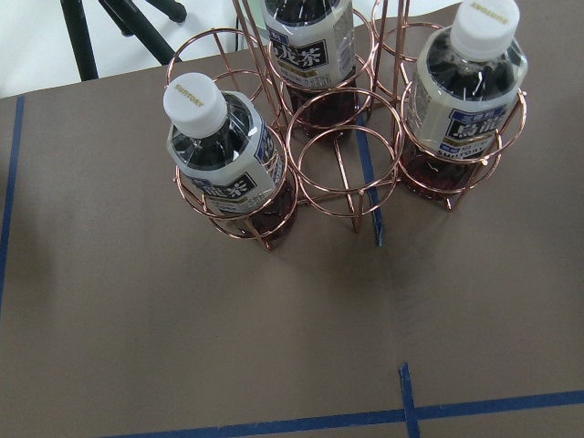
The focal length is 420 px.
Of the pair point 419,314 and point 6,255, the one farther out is point 6,255.
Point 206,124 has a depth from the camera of 226 mm.
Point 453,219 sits 398 mm from the camera.
